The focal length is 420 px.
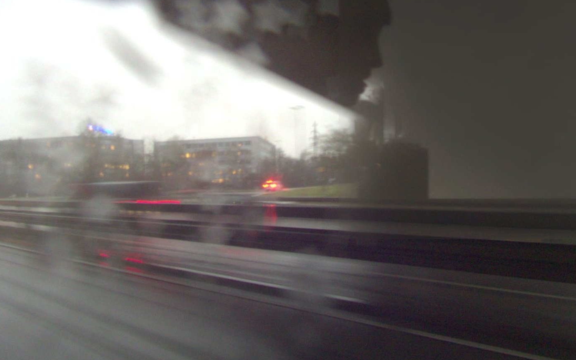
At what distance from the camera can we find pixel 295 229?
711 cm

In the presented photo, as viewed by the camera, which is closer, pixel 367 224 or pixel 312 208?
pixel 367 224

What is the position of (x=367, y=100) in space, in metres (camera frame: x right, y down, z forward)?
(3.10, -3.08, 17.22)

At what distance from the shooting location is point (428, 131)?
2607cm

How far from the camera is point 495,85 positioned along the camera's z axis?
19554mm

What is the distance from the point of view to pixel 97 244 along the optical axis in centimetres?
1068

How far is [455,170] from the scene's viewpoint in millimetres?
34434

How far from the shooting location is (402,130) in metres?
20.2

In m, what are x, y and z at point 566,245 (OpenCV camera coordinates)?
(3.26, 0.76, 5.35)

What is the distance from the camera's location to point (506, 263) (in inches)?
199

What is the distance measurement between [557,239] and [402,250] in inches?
66.5

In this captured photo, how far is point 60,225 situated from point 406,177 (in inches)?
595

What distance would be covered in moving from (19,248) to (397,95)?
15609 mm

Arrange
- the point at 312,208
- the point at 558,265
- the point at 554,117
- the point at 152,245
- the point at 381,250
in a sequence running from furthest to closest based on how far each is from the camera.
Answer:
1. the point at 554,117
2. the point at 152,245
3. the point at 312,208
4. the point at 381,250
5. the point at 558,265

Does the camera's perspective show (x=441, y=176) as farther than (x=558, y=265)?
Yes

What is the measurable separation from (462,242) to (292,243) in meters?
2.40

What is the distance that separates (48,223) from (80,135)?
230 ft

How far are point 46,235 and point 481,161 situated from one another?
99.8 ft

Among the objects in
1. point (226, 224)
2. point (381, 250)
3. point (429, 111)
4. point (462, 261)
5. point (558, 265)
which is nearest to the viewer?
point (558, 265)

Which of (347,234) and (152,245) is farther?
(152,245)

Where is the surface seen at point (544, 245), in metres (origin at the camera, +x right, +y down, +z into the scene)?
(3.12, 0.79, 5.52)

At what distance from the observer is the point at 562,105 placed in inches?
660

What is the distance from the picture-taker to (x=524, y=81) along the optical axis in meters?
14.7
